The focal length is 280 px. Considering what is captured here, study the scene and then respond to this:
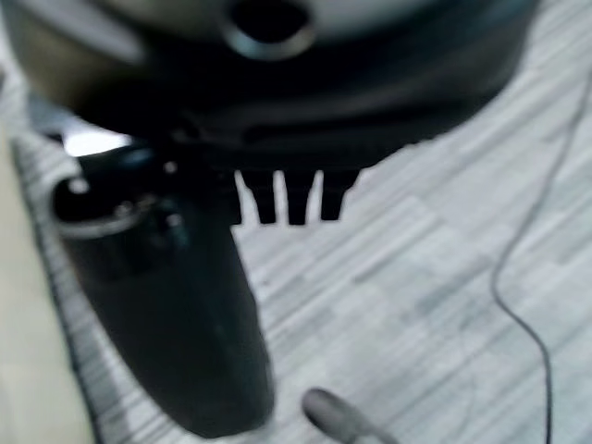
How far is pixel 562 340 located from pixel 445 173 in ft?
1.43

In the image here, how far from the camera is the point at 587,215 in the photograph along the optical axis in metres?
0.64

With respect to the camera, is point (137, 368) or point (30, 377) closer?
point (137, 368)

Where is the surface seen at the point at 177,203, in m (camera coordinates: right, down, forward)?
(-0.029, -0.007, 0.069)

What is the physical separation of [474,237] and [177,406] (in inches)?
28.95

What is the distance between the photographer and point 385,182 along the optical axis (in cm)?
75.0

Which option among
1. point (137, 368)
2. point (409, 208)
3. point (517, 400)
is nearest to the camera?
point (137, 368)

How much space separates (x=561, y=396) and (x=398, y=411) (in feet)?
0.99

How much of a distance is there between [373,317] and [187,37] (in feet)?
2.15

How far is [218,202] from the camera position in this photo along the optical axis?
8.2cm

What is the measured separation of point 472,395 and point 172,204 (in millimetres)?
687

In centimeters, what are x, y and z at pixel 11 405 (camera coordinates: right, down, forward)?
(-48.5, 29.8, 46.8)

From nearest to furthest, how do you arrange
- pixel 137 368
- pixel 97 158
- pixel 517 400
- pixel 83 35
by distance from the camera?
1. pixel 83 35
2. pixel 97 158
3. pixel 137 368
4. pixel 517 400

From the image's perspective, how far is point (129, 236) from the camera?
0.06m

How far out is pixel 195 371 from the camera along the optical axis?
0.09m

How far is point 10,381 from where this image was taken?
0.49m

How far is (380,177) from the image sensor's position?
75.8 centimetres

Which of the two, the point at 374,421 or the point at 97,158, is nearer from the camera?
the point at 97,158

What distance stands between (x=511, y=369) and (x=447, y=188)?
0.42 m

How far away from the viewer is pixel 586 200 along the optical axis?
0.65m

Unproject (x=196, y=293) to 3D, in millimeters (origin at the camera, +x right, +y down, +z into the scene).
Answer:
(-27, 17, 77)

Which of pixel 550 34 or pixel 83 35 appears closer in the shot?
pixel 83 35

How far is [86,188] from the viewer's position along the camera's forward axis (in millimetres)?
69
